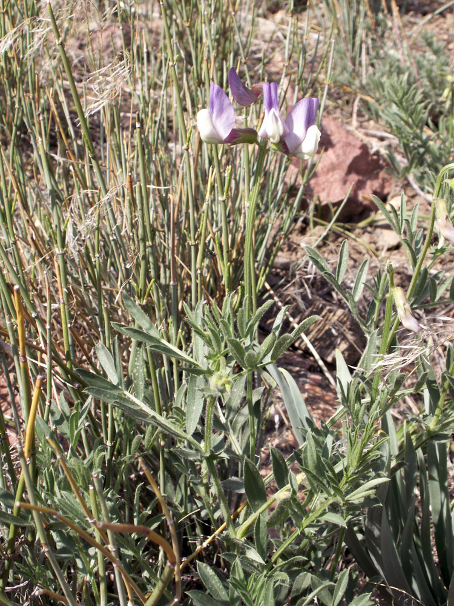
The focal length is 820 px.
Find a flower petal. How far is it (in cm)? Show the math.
Position in the image: (221, 111)
Endpoints: (213, 82), (226, 137)
Span in the image = sqrt((226 - 213)^2 + (137 - 82)^2) = 57 px
Actual span ≈ 2.4 cm
Depth = focal length * actual span / span in the image = 820 * 2.4 / 57 = 34.5 cm
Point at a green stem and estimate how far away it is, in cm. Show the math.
Position in the image: (251, 221)
Endpoints: (247, 314), (259, 145)
Span in the image = sqrt((259 - 247)^2 + (314 - 145)^2) = 169 px
Actual span ≈ 7.0 cm
Depth = focal length * actual span / span in the image = 820 * 7.0 / 169 = 34.0 cm
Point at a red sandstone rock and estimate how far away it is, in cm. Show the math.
Position in the image: (346, 171)
Endpoints: (322, 120), (365, 209)
Span in the image = sqrt((365 - 322)^2 + (209 - 120)^2) = 99 px
Actual span ≈ 9.7 cm
Depth = focal length * actual span / span in the image = 820 * 9.7 / 99 = 80.3 cm
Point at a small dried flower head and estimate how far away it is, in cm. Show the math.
Position in the image: (404, 310)
Endpoints: (394, 286), (414, 332)
Span in the image = sqrt((414 - 394)^2 + (332 - 286)^2) = 50 px
Actual span ≈ 2.0 cm
Depth = focal length * actual span / span in the image = 820 * 2.0 / 50 = 32.8 cm
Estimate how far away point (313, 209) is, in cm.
77.0
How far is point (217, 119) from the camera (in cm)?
34.3
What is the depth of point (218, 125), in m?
0.34
